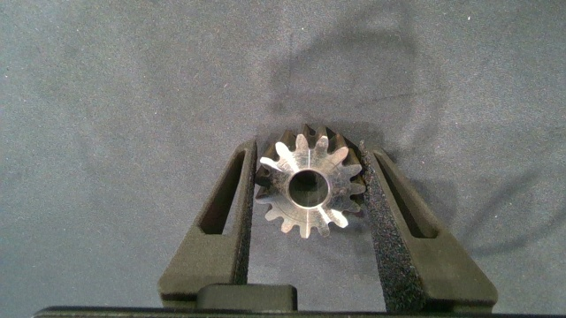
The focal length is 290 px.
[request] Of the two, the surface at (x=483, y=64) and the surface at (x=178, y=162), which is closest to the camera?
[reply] surface at (x=483, y=64)
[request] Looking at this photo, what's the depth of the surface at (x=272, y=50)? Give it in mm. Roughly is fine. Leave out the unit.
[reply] 116
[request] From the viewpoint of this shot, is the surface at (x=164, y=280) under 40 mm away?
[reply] nope
